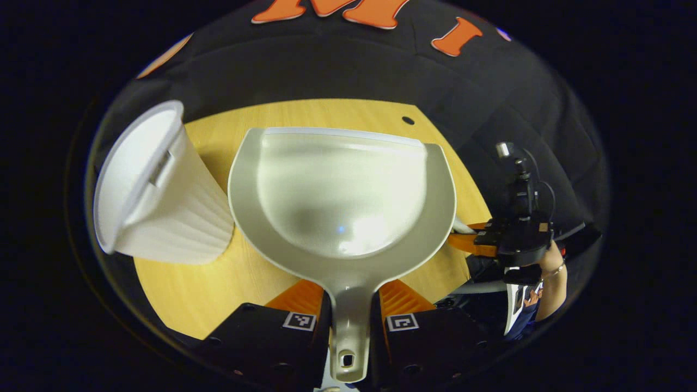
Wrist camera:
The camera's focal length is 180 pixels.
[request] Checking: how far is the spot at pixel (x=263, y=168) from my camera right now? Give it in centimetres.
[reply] Estimated at 15.4 cm.
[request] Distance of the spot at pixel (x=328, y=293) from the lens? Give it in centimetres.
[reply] About 9.9 cm from the camera.
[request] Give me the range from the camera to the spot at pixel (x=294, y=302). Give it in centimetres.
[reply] 8.2 cm or so.
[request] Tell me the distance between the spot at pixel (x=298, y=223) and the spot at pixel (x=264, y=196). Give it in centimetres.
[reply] Around 4.4 cm, point to point.
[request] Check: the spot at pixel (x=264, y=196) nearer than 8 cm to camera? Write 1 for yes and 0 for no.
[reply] 0
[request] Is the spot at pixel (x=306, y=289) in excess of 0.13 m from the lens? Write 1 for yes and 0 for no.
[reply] 0
